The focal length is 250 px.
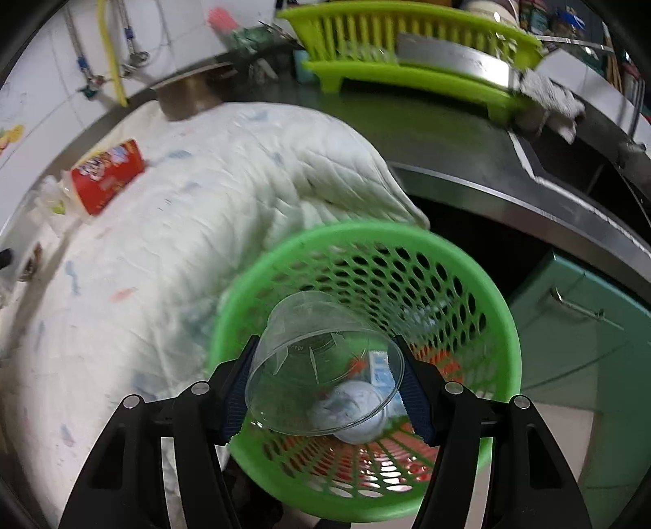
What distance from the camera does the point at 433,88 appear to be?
0.289 meters

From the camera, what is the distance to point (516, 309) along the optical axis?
0.933 feet

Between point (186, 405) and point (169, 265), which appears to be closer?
point (186, 405)

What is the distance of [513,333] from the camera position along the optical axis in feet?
0.551

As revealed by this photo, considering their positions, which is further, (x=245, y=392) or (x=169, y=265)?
(x=169, y=265)

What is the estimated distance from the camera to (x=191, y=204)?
7.57 inches

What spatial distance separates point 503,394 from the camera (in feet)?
0.486

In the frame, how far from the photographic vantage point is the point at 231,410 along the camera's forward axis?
0.071 meters

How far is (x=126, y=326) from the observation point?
5.33 inches

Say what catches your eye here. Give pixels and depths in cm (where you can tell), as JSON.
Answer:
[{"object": "green mesh basket", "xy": [501, 318]}, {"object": "steel counter", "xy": [468, 134], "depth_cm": 24.5}, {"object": "clear plastic cup", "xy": [322, 362]}, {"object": "teal cabinet", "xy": [590, 326]}]

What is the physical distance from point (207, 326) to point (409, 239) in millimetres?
210

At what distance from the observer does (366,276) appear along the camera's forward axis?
11.91 inches

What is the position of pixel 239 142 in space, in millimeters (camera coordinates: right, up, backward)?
(-95, 150, -240)

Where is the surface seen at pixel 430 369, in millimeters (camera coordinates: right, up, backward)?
(41, -36, -86)

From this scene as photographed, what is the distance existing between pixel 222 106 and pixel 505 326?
1.845ft

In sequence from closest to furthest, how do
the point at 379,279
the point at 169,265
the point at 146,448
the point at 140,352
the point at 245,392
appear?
the point at 146,448 → the point at 245,392 → the point at 140,352 → the point at 169,265 → the point at 379,279

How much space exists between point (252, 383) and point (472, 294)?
0.211 metres

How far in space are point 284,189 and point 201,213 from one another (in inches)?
3.44
